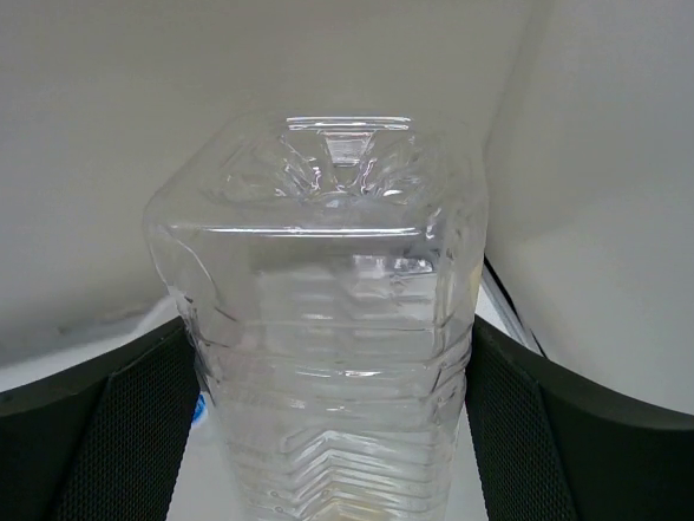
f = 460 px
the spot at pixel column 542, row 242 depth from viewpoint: 52.3 cm
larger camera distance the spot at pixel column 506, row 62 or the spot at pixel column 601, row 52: the spot at pixel column 506, row 62
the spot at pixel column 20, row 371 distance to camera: 53.0 cm
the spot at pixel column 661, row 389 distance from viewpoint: 41.4 cm
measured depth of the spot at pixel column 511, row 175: 53.9 cm
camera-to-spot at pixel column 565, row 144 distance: 44.3 cm
